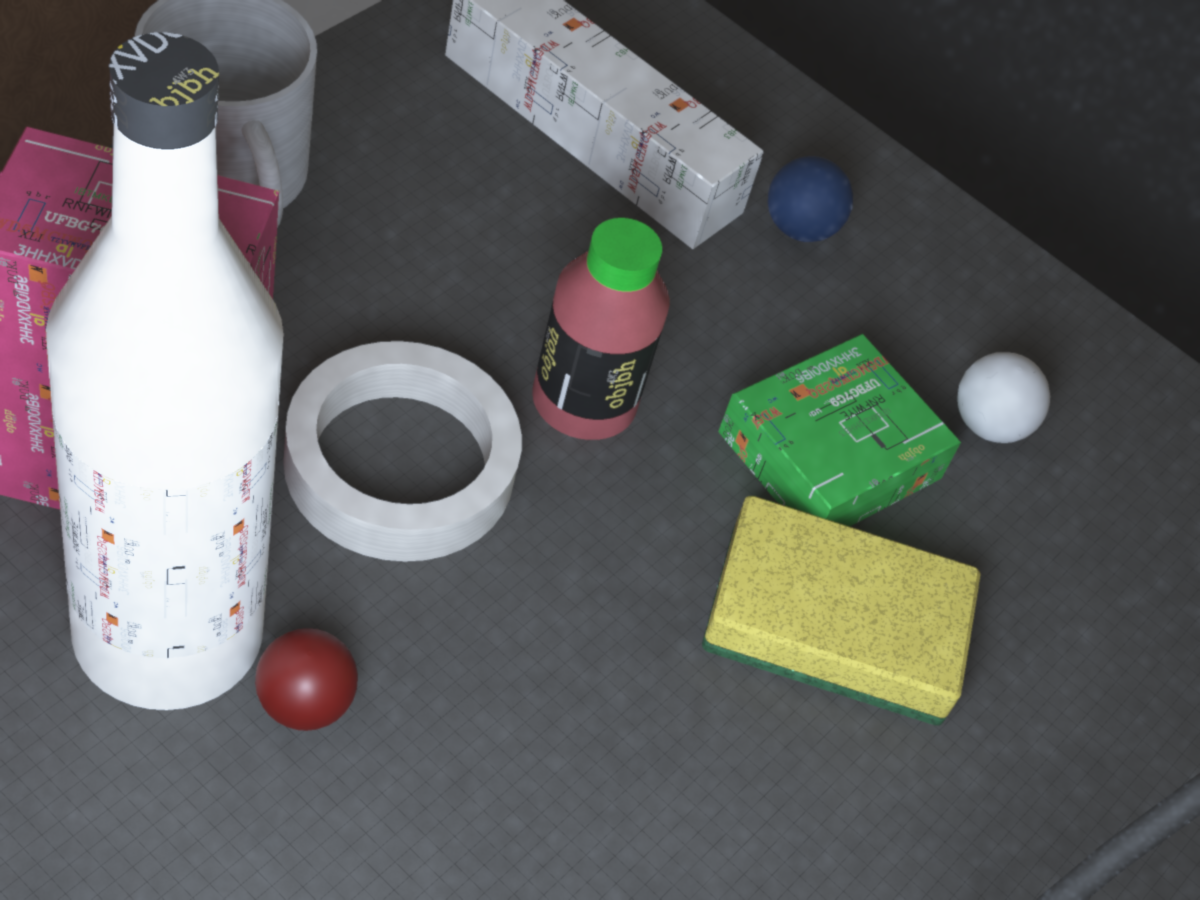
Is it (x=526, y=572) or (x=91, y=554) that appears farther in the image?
(x=526, y=572)

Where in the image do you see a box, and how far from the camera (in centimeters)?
(608, 111), 93.7 centimeters

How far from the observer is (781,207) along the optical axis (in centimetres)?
94.3

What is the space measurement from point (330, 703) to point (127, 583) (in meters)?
0.097

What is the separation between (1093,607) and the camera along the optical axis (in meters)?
0.860

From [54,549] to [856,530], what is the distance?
0.340 m

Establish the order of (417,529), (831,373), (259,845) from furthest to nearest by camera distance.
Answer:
(831,373) → (417,529) → (259,845)

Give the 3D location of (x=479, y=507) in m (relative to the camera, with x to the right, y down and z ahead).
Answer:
(-0.051, 0.024, 0.804)

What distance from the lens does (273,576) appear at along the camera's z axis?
0.794 metres

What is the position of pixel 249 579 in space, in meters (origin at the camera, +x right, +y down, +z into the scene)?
(-0.130, 0.048, 0.708)

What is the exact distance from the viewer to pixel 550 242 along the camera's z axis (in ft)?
3.072

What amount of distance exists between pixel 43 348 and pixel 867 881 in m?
0.381

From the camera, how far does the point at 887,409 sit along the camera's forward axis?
34.24 inches

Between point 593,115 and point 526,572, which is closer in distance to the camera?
point 526,572

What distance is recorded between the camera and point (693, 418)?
0.885 meters

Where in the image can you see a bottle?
[602,333]

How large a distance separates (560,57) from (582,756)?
36.8cm

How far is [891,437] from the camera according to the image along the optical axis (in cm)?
86.0

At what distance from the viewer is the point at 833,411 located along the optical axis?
0.863m
